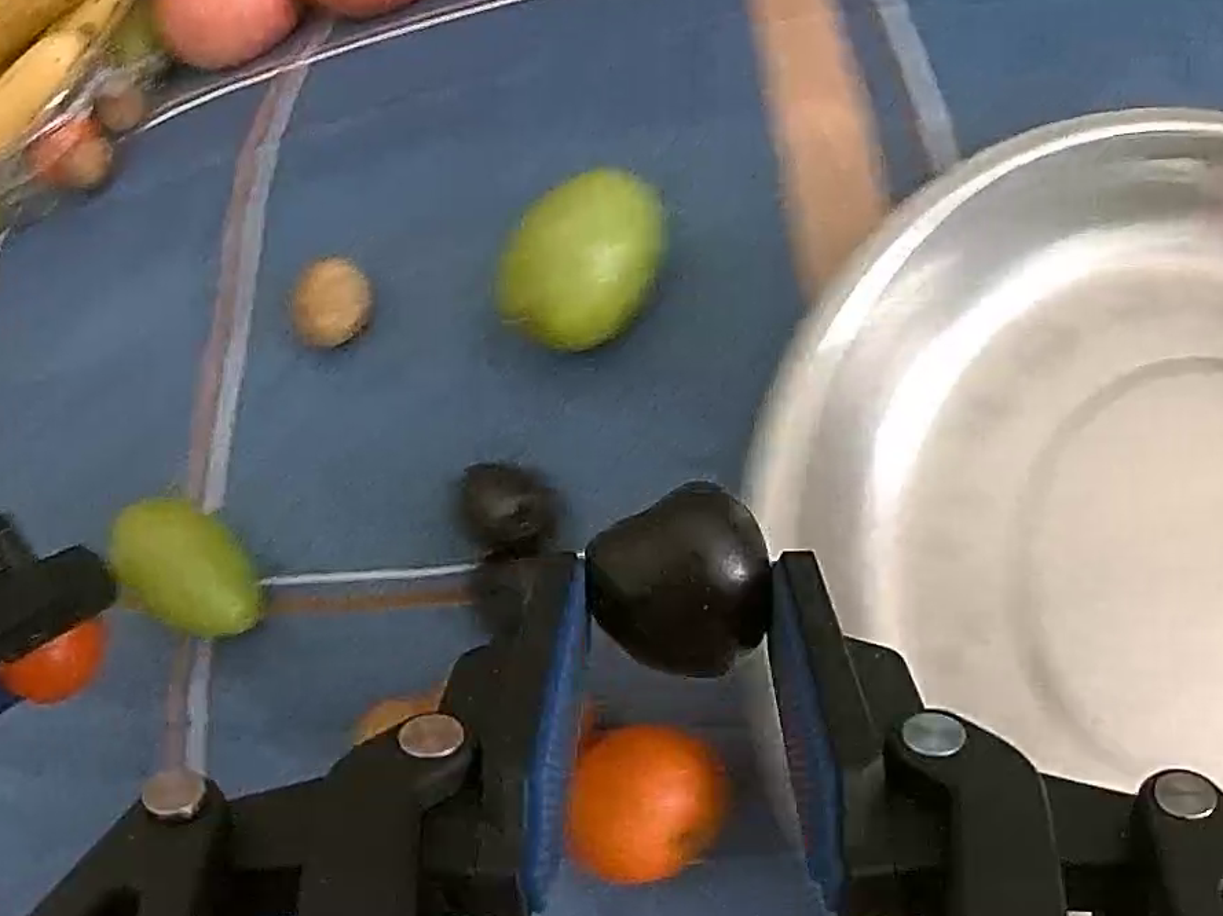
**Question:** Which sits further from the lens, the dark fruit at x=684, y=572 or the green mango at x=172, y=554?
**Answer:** green mango

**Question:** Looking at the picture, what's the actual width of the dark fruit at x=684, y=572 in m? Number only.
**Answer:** 0.026

